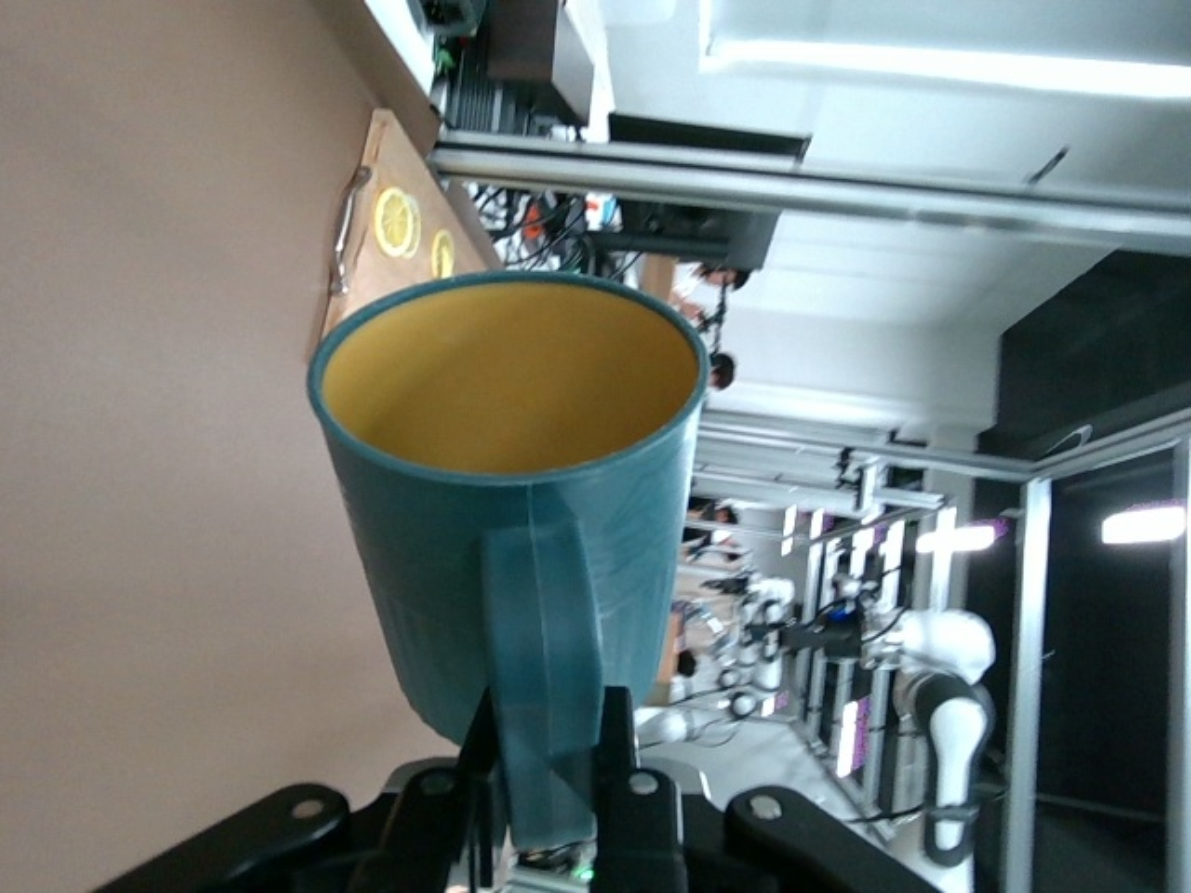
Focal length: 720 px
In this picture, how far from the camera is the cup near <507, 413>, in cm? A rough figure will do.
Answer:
18 cm
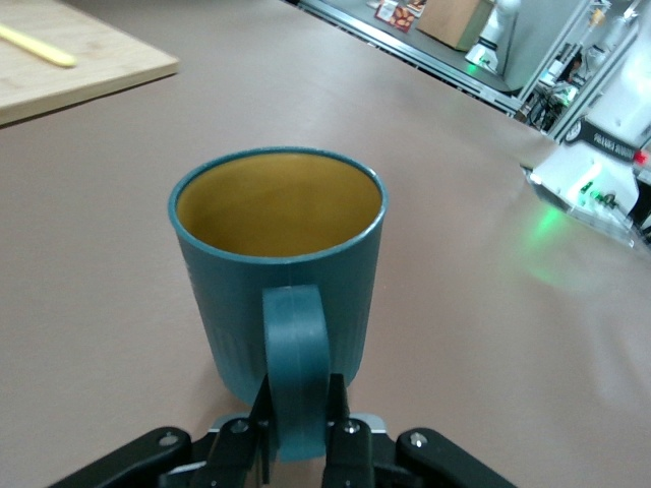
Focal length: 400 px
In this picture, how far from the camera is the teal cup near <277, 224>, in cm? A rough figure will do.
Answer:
18 cm
